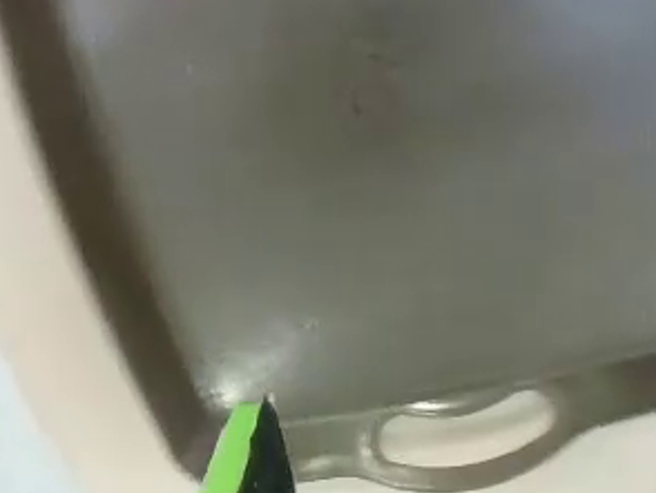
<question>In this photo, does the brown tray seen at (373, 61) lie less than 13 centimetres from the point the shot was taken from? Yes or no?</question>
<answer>No.</answer>
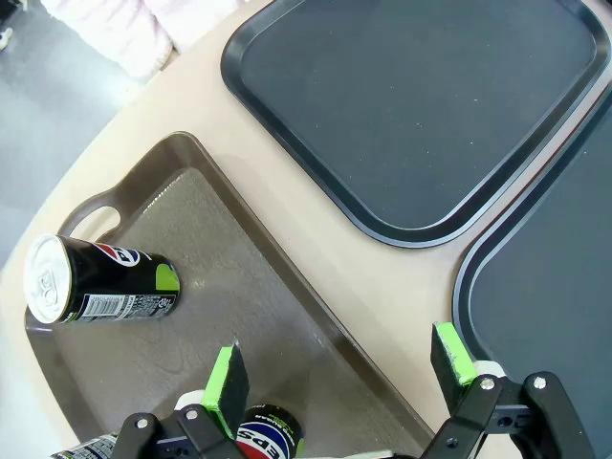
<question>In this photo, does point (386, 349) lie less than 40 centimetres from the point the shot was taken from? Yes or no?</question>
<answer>Yes.</answer>
